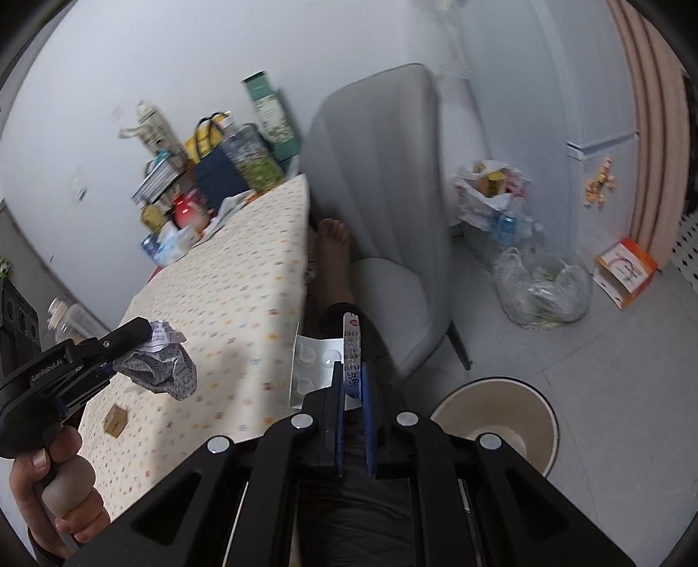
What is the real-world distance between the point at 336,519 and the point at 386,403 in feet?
0.738

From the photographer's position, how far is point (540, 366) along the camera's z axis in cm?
70.4

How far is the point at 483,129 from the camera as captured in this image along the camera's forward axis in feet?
2.980

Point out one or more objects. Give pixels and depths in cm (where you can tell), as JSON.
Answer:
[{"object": "grey chair", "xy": [385, 206], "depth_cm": 62.2}, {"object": "cream bin", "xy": [496, 418], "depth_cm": 48.8}, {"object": "thin blister pack", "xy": [318, 361]}]

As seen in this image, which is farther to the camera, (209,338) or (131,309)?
(131,309)

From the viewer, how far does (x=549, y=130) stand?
54.6 centimetres

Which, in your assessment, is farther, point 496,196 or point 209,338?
point 496,196

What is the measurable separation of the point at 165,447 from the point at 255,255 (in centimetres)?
29.5

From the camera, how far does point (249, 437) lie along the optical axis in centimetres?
17.9

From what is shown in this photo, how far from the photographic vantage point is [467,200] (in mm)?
930

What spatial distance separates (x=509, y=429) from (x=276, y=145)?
1.109m

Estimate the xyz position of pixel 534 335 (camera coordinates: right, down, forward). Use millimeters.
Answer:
(654, 175, 784)

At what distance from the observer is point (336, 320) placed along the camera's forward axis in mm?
531

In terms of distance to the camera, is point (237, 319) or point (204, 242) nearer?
point (237, 319)

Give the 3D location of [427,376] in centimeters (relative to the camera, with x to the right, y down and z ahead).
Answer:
(27.7, 32.3, 89.2)

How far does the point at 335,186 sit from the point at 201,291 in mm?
428

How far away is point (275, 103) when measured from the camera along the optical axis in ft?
2.533

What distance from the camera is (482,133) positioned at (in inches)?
37.09
